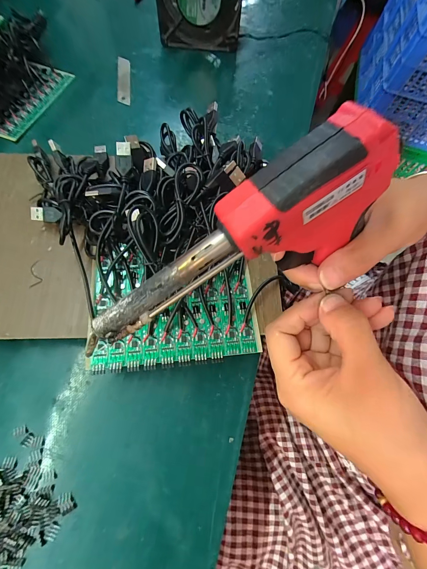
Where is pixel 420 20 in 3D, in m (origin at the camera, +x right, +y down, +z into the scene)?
(0.484, -0.619, 0.620)

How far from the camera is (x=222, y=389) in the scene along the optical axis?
23.9 centimetres

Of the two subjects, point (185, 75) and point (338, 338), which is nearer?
point (338, 338)

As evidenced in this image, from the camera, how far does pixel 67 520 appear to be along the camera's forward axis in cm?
20.0

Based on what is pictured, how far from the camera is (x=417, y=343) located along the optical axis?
0.566 feet

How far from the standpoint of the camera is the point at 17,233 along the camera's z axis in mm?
252

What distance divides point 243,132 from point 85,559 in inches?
18.06

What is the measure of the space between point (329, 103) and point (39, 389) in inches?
52.58

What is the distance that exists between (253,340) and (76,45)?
76.5cm

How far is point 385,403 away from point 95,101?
0.455 metres

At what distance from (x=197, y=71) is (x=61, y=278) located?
15.25 inches

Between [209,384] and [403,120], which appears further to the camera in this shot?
[403,120]

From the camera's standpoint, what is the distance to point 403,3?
0.743 m

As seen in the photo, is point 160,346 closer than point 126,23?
Yes

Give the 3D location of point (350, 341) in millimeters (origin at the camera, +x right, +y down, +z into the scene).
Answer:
(78, 33, 152)

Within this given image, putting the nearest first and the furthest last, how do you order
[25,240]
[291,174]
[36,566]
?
[291,174] < [36,566] < [25,240]

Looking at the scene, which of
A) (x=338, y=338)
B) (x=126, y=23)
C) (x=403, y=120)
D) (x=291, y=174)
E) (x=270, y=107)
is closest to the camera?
(x=291, y=174)

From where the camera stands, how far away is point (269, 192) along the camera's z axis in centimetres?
11.7

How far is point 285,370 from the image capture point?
0.528ft

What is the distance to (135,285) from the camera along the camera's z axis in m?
0.236

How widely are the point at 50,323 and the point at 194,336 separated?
121 mm

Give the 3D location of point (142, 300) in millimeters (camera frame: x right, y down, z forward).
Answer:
(-36, 8, 135)

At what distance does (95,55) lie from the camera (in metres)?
0.567
